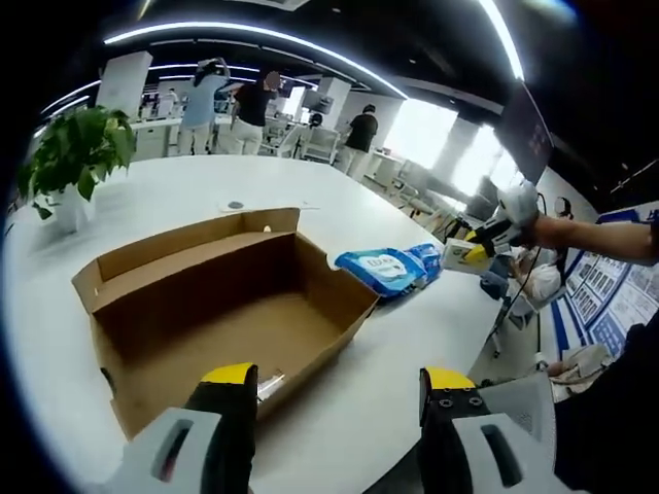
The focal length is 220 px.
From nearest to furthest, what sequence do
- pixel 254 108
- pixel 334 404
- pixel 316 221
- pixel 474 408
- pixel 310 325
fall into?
pixel 474 408
pixel 334 404
pixel 310 325
pixel 316 221
pixel 254 108

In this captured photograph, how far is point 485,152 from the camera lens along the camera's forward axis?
9.843 feet

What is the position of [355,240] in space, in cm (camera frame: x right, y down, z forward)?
(4.1, -7.0, 54.2)

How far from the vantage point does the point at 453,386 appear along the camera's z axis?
8.8cm

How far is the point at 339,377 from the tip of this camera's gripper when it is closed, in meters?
0.15

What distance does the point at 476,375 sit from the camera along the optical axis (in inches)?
47.68

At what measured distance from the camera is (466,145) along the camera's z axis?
3212 mm

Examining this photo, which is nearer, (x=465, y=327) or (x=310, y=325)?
(x=310, y=325)

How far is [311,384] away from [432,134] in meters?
4.89

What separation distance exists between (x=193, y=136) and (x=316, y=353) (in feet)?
9.11

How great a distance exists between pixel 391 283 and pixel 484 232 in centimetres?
22.7

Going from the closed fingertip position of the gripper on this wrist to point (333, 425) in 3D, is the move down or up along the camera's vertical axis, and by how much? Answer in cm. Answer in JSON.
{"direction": "down", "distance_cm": 12.5}

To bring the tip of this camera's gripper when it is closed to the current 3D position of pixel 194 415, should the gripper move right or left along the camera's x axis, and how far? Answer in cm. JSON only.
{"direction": "left", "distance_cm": 4.9}

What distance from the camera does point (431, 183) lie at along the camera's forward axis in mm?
3767

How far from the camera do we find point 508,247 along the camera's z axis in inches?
12.20

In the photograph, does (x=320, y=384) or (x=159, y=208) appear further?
(x=159, y=208)

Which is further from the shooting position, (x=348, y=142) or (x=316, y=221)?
(x=348, y=142)

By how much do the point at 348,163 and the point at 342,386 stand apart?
3.49 meters

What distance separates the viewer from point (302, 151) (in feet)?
9.17

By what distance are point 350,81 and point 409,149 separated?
8.401ft

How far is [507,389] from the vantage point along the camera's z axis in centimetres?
20.7

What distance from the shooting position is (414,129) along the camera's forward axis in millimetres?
3821

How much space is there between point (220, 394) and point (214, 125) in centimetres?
298.7

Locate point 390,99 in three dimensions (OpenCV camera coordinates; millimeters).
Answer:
(1220, -4021, 3906)

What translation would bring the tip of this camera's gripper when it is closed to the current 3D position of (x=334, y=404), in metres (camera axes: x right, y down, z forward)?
(-0.004, 0.109, 0.092)

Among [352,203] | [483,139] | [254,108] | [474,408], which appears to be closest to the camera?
[474,408]

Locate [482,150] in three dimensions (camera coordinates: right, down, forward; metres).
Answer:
(2.734, -2.246, 3.033)
